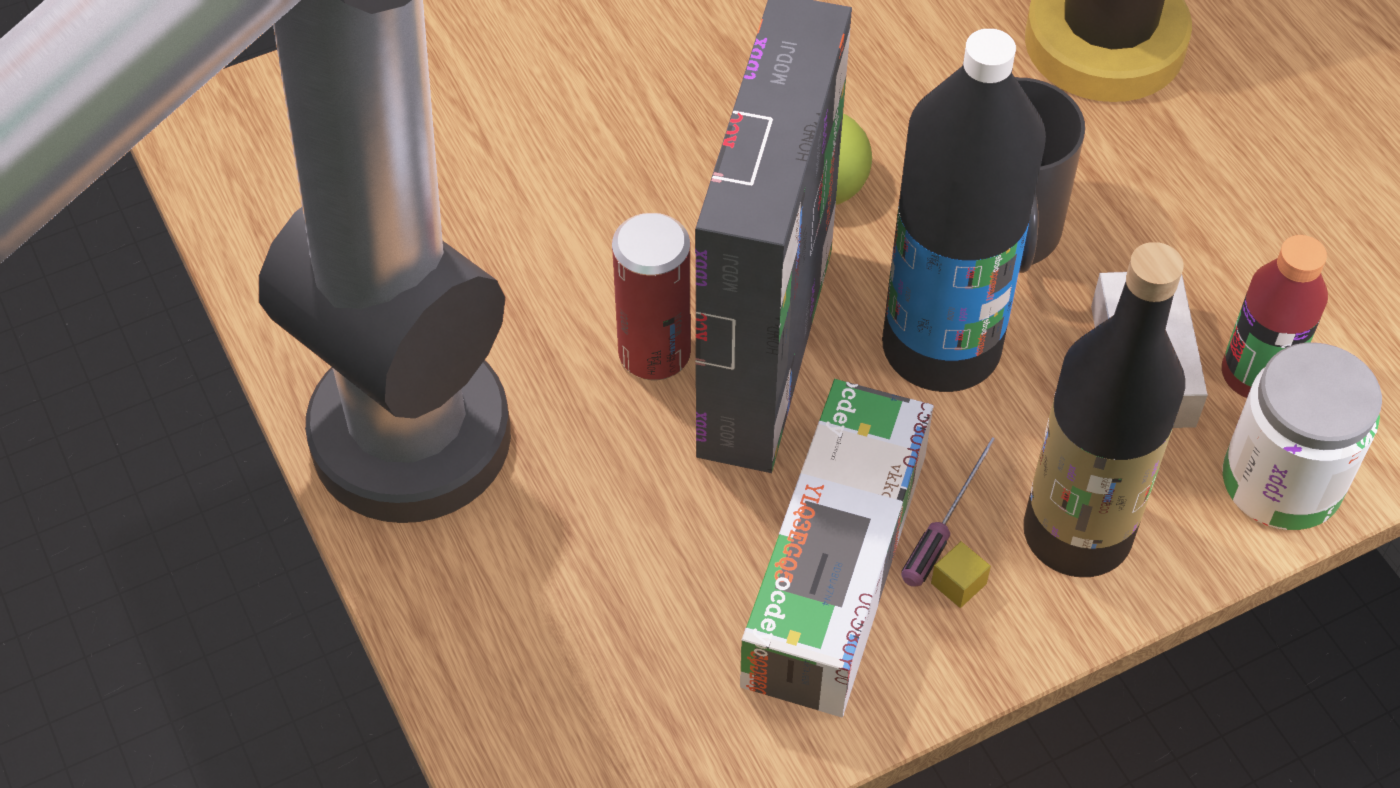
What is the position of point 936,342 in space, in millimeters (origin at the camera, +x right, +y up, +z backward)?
(165, 36, -1464)

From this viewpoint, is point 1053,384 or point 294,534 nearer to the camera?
point 1053,384

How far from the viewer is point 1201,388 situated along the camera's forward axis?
4.799 feet

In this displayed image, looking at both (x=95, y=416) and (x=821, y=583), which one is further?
(x=95, y=416)

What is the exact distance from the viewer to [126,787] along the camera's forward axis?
2.142 metres

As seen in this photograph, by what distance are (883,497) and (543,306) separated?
1.055ft

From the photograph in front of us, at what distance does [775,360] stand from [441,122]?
1.427ft

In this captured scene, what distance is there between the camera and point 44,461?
2.362 m

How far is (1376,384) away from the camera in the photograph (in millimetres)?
1376

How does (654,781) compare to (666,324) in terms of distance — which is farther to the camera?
(666,324)

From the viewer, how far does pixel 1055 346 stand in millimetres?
1535

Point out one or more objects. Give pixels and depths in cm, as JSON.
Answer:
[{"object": "box", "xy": [768, 231], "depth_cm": 126.4}]

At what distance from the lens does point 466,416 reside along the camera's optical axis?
4.787ft

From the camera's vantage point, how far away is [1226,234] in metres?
1.593

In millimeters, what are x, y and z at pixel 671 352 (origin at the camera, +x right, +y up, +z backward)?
(-20, 29, -1490)

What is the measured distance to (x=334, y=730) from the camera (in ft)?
7.145

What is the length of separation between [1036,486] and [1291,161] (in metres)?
0.415

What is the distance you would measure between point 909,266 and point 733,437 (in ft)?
0.552
